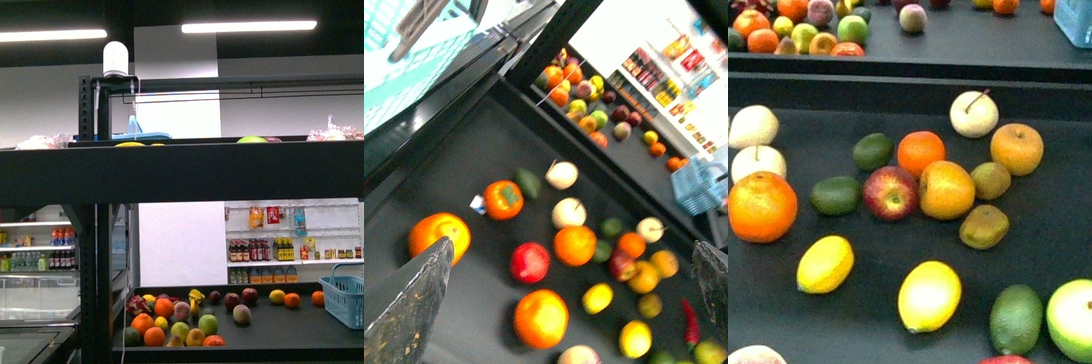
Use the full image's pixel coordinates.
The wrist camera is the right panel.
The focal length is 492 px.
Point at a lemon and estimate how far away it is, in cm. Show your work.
Pixel: (930, 295)
Opposite edges: (903, 322), (955, 270)
Span in the image = sqrt((955 - 903)**2 + (322 - 270)**2) = 74 px
True span ~ 8.5 cm
Depth = focal length * true span / span in the image = 492 * 8.5 / 74 = 56.5 cm
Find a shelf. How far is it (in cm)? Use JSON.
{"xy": [916, 86], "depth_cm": 97.5}
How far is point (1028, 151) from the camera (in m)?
0.789
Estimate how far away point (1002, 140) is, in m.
0.807
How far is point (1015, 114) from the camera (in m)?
0.982
